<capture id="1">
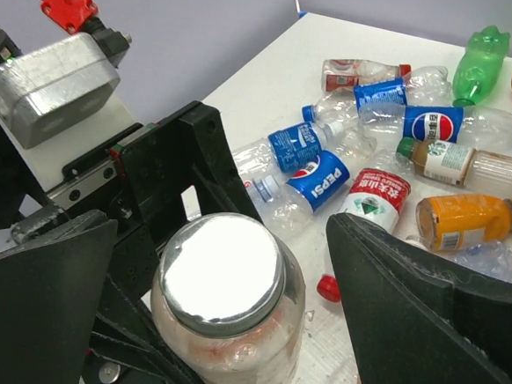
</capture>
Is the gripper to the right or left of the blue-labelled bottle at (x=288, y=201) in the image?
left
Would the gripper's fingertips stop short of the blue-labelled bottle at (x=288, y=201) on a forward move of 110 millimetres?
Yes.
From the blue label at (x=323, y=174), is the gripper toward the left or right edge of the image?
left
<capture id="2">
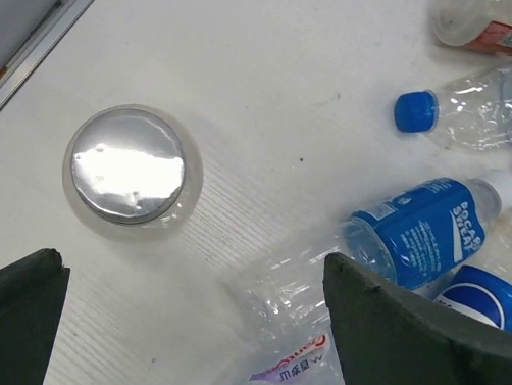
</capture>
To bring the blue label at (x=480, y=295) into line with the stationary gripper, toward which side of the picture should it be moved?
left
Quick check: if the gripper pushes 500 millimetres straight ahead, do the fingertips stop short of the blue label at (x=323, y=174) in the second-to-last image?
No.
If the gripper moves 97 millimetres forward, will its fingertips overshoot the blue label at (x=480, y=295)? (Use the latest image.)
Yes.
